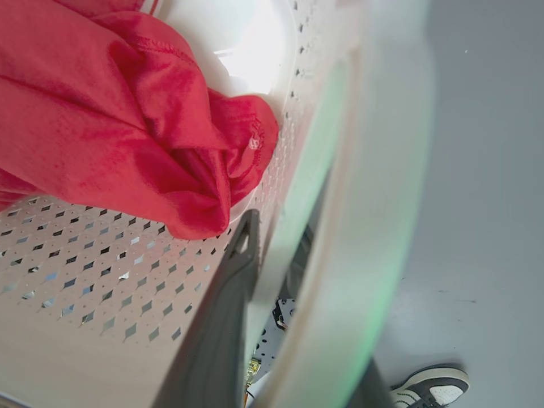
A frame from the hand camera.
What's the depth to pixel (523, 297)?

The photo places pixel (523, 297) at a depth of 19.8 inches.

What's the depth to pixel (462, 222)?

Measured from the camera, pixel (462, 222) is 19.1 inches away.

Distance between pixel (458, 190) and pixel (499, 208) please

As the crow flies, pixel (458, 190) to pixel (499, 208) is 3.1 inches.

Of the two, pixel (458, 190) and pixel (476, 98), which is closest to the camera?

Of the two, pixel (458, 190) and pixel (476, 98), the one nearest the camera is pixel (476, 98).

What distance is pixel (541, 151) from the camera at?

The distance between the lens and pixel (541, 151) is 16.4 inches.

